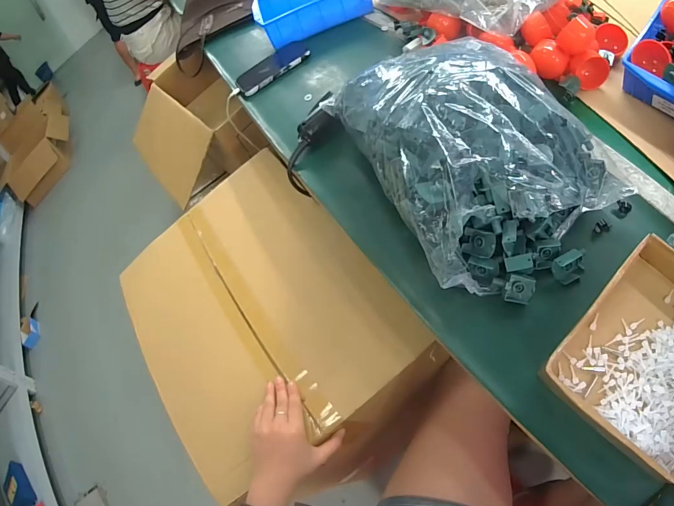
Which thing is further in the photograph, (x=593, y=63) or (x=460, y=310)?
(x=593, y=63)

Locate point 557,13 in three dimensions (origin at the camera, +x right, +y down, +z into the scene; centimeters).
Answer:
(35.7, -41.3, 51.2)

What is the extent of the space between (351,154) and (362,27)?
0.348m

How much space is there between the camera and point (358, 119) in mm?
480

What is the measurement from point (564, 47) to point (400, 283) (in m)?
0.410

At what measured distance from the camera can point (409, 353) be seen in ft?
1.550

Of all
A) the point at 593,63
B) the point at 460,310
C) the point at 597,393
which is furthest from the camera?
the point at 593,63

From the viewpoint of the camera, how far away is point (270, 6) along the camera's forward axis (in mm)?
794

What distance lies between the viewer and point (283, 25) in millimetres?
700

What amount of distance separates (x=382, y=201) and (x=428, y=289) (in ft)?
0.452

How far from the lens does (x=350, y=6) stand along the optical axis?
0.699m

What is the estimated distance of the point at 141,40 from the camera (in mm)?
1447

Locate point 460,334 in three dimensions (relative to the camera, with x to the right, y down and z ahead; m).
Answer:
(0.122, 0.084, 0.384)

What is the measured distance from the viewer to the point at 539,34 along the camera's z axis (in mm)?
485

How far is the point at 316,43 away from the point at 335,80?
0.146 m

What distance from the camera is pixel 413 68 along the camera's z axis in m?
0.447

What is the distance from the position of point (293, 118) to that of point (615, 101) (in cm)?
51.6

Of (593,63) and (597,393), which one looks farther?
(593,63)

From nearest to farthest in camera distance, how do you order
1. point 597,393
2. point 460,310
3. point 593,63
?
point 597,393 < point 460,310 < point 593,63

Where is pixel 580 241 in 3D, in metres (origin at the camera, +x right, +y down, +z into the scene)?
(0.272, -0.010, 0.388)

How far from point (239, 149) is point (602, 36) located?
2.507ft

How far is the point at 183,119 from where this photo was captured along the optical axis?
0.869m
